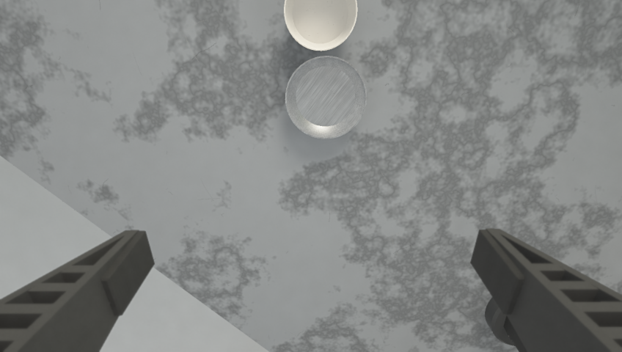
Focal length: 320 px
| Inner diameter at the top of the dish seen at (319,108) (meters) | 0.08 |
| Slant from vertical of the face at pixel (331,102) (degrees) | 90 |
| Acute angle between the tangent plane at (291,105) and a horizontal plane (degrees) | 58 |
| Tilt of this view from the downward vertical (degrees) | 21 |
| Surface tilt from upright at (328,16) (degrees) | 90 |
